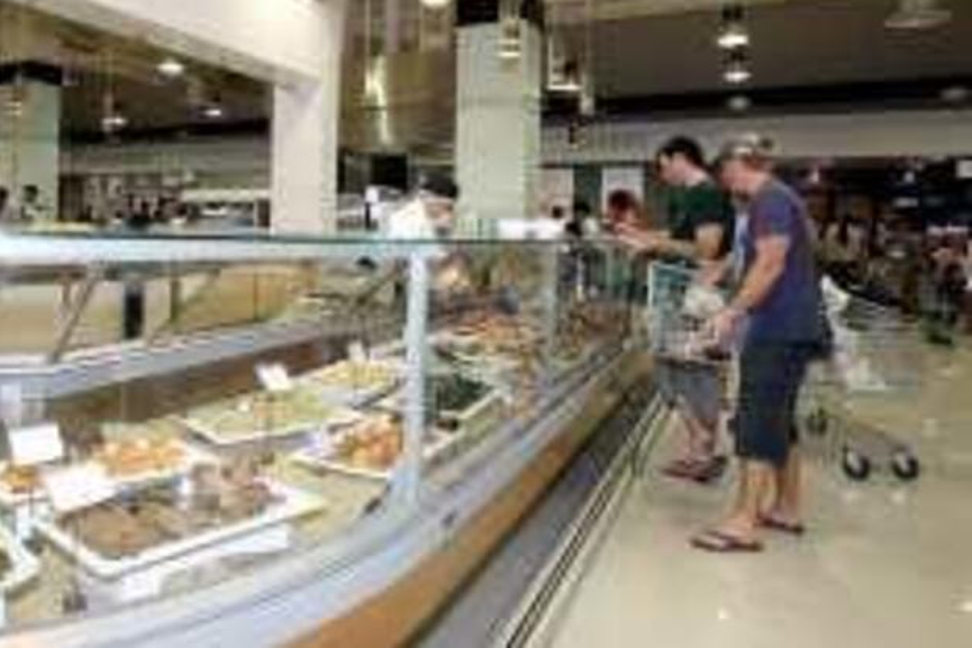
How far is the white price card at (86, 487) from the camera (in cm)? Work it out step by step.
Edges: (50, 501), (116, 481)
Actual span ≈ 15.8 cm
Apparent span = √((116 - 50)² + (501 - 481)²) = 69 px
Focal length ≈ 1030 px
Distance from the camera = focal length × actual span / apparent span = 1030 × 15.8 / 69 = 235.9 cm
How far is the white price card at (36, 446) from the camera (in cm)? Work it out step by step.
Edges: (7, 443), (64, 443)
Actual span ≈ 12.8 cm
Apparent span = 64 - 7 = 57 px
Distance from the camera = focal length × actual span / apparent span = 1030 × 12.8 / 57 = 231.3 cm
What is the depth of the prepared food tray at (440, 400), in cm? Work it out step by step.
Edges: (376, 406), (496, 390)
Actual span ≈ 38.7 cm
Apparent span = √((496 - 376)² + (406 - 390)²) = 121 px
Distance from the camera = focal length × actual span / apparent span = 1030 × 38.7 / 121 = 329.4 cm
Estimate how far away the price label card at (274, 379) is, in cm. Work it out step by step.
Edges: (256, 378), (292, 378)
Actual span ≈ 11.8 cm
Apparent span = 292 - 256 = 36 px
Distance from the camera = focal length × actual span / apparent span = 1030 × 11.8 / 36 = 337.6 cm
